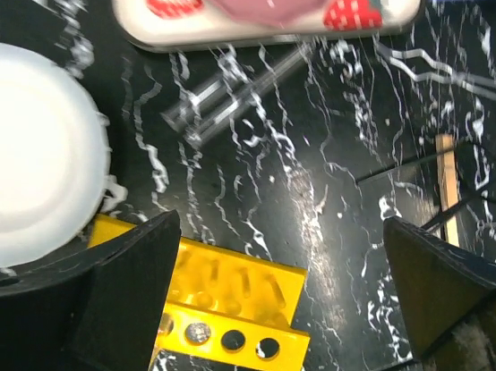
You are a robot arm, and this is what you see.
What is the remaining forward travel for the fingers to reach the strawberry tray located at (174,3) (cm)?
Something like 30.3 cm.

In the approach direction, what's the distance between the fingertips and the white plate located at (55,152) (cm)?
16.2 cm.

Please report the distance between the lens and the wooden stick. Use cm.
Depth: 41.2 cm.

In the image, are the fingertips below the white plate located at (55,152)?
Yes.

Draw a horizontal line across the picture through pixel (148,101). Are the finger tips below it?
Yes.

